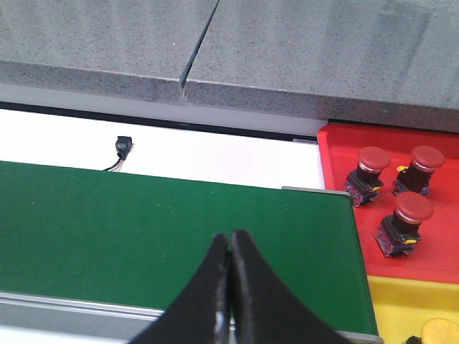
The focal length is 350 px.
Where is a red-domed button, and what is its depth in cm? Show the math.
Pixel: (375, 158)
Edges: (358, 158), (389, 158)
Size in pixels = 389 - 358 = 31 px
Real size ~ 3.6 cm
Depth = focal length * real size / size in pixels = 350 * 3.6 / 31 = 40.6 cm
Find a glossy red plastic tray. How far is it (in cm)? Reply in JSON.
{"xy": [434, 259], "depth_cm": 41.3}
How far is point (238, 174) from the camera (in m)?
0.505
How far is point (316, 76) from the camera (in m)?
0.530
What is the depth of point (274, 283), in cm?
8.1
